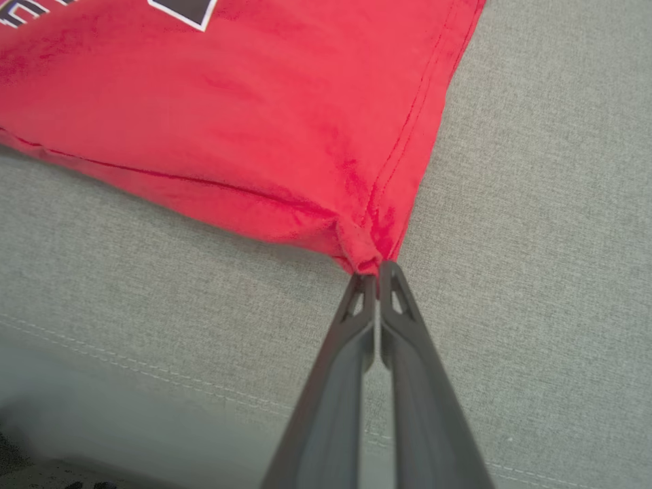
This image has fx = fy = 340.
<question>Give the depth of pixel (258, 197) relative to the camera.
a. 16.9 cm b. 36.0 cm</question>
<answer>a. 16.9 cm</answer>
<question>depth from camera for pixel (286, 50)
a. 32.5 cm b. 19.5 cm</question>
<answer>b. 19.5 cm</answer>
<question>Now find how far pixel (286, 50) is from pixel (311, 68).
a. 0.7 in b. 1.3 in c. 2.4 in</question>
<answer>a. 0.7 in</answer>
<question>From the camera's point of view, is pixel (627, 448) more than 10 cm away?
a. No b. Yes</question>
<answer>b. Yes</answer>
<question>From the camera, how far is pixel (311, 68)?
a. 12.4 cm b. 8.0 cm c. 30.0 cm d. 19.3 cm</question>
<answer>d. 19.3 cm</answer>
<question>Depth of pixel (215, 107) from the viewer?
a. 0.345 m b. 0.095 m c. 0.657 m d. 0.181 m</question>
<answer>d. 0.181 m</answer>
